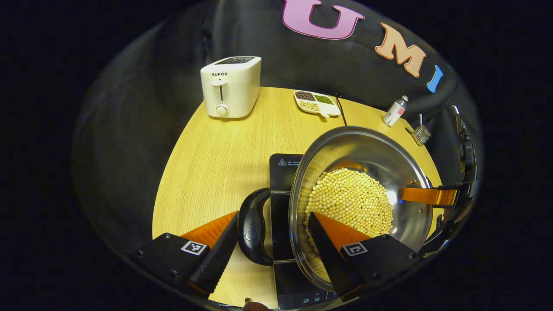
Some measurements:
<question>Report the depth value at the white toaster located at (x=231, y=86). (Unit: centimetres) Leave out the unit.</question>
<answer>26</answer>
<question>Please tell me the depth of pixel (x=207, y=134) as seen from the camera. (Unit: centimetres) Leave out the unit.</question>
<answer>30</answer>
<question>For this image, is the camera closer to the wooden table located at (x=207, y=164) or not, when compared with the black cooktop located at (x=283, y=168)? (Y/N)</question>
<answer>N</answer>
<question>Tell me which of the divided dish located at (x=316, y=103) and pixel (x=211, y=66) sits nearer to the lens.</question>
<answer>pixel (x=211, y=66)</answer>
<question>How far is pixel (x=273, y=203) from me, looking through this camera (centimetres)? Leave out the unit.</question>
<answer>18</answer>
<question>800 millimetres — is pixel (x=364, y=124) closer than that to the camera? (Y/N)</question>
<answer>Y</answer>
